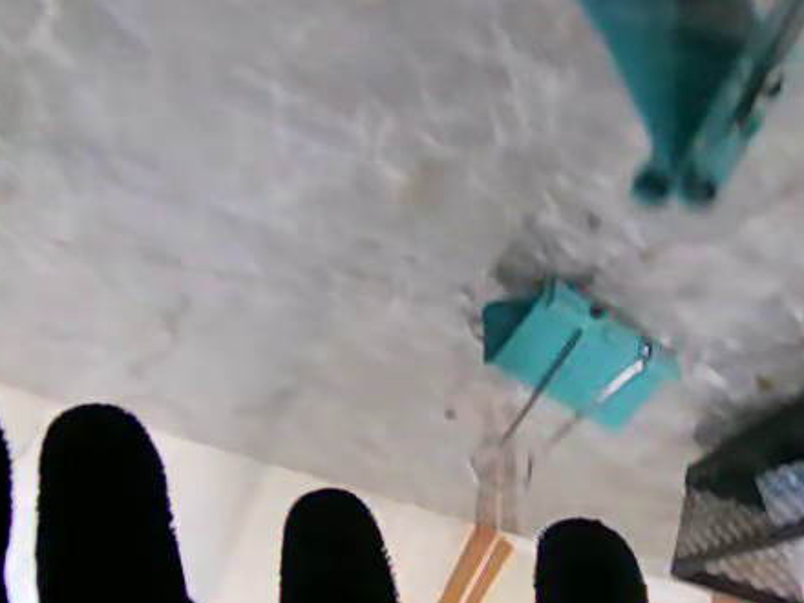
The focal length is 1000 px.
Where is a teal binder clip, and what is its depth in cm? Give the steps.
Location: (561, 344)
Endpoints: (491, 364), (662, 347)
Size in pixels = sqrt((662 - 491)^2 + (364 - 347)^2) = 172 px
Real size ≈ 4.6 cm
Depth = focal length * real size / size in pixels = 1000 * 4.6 / 172 = 26.7 cm
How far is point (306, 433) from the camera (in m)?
0.495
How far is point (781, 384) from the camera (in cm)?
26.6
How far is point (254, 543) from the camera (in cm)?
57.6
